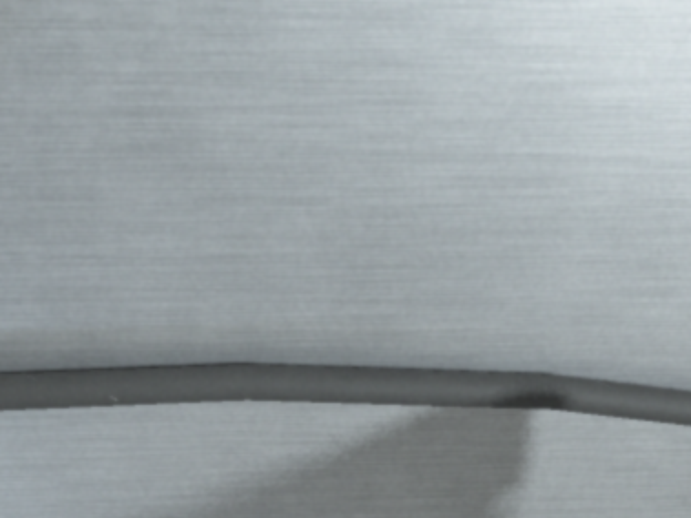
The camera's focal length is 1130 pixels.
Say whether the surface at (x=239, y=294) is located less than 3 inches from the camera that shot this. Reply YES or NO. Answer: NO
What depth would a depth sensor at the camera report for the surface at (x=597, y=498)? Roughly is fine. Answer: roughly 6 inches
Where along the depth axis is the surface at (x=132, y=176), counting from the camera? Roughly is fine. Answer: roughly 5 inches
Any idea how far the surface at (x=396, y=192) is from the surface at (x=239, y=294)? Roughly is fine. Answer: roughly 1 inch
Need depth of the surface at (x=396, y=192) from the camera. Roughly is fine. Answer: roughly 5 inches
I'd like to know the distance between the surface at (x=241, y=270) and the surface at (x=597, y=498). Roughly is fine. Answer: roughly 2 inches
